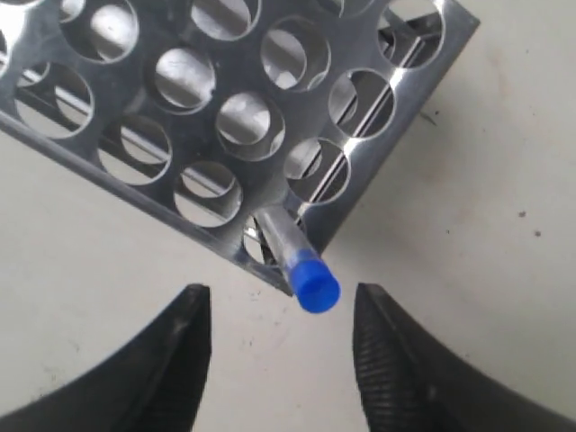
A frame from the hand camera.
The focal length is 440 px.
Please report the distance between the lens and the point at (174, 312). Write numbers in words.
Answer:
four inches
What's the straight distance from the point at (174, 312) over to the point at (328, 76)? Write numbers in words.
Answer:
three inches
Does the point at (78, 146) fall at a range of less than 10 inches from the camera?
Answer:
yep
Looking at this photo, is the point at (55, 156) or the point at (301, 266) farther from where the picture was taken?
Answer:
the point at (55, 156)
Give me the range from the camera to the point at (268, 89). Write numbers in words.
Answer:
six inches
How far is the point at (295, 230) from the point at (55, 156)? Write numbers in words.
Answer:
three inches
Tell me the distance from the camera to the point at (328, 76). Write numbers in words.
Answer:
six inches
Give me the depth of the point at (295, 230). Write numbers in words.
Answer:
five inches
